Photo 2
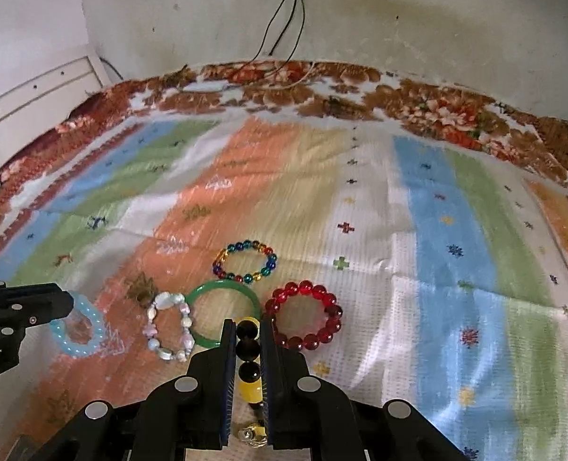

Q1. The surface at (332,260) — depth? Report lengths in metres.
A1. 0.29 m

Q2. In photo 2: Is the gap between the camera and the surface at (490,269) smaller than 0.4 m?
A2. Yes

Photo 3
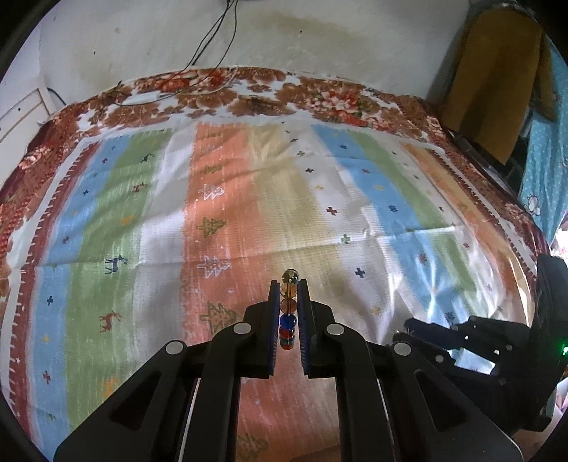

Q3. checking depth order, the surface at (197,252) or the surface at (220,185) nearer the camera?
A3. The surface at (197,252)

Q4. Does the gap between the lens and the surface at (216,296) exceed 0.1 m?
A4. Yes

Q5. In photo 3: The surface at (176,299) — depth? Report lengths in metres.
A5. 0.22 m

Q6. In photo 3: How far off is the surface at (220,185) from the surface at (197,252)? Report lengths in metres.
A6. 0.14 m

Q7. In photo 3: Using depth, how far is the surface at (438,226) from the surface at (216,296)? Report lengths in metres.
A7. 0.45 m

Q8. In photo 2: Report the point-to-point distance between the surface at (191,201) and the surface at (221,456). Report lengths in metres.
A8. 0.32 m

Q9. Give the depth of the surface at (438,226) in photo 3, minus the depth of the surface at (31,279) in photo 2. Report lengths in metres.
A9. 0.13 m

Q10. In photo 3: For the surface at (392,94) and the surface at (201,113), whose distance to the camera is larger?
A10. The surface at (392,94)

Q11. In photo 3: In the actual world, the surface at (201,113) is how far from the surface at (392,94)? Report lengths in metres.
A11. 0.92 m

